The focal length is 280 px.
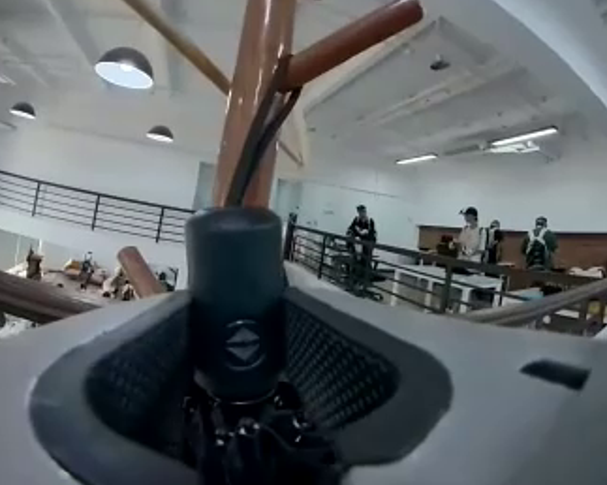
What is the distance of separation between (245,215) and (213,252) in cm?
1.8

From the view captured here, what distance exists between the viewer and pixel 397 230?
6.58m

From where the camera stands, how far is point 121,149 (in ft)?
16.12

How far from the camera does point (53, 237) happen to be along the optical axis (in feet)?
15.38

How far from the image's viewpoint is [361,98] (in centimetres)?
452.2

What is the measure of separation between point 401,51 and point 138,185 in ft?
17.70

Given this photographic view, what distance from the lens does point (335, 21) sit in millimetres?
2843

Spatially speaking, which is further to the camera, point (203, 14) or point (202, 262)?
point (203, 14)

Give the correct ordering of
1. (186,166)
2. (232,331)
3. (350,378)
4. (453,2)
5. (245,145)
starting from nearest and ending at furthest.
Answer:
1. (350,378)
2. (232,331)
3. (245,145)
4. (453,2)
5. (186,166)

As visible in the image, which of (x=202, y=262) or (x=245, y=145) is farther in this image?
(x=245, y=145)

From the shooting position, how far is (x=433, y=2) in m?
0.91

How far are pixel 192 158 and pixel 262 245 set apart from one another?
6182 millimetres

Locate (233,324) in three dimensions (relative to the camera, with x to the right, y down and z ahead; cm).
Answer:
(-2.5, 3.1, 10.7)

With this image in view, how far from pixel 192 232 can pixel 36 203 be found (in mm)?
7038

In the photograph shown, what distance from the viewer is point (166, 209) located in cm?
552.6

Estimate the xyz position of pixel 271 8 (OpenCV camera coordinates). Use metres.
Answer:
(-0.012, -0.135, 0.129)

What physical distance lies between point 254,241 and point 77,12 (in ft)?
15.09

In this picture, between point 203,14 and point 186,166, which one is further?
point 186,166

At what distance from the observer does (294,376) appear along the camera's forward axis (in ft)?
0.38

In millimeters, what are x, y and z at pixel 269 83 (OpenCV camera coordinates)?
(-15, -84, 134)

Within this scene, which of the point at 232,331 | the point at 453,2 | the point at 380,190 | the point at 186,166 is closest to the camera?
the point at 232,331

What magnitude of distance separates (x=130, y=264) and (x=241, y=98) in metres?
0.14

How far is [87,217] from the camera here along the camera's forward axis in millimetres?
4917
